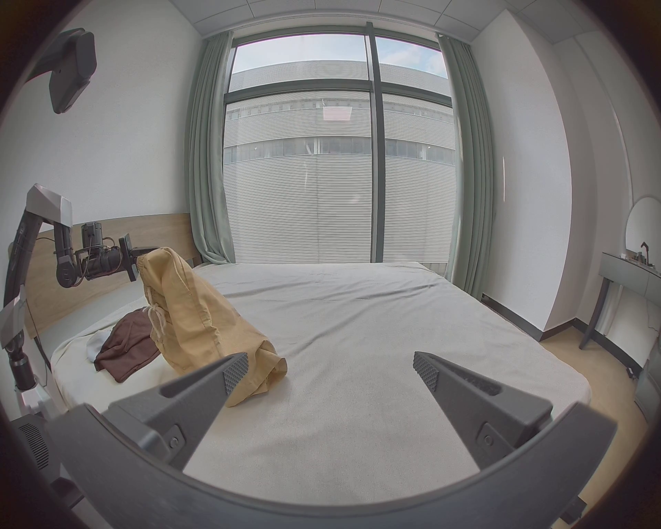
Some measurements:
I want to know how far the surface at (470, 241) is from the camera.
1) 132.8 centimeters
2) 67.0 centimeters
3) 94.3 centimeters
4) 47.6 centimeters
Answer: 1
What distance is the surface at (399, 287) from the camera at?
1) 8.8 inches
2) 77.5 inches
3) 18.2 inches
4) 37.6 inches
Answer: 4
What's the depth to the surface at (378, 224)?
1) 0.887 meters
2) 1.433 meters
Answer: 2
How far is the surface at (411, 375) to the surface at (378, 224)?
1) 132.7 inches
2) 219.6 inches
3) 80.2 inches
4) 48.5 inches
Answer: 4
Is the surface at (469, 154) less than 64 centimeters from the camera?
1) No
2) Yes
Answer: 1
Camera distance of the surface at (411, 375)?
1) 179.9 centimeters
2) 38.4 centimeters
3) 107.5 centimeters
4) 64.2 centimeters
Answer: 2
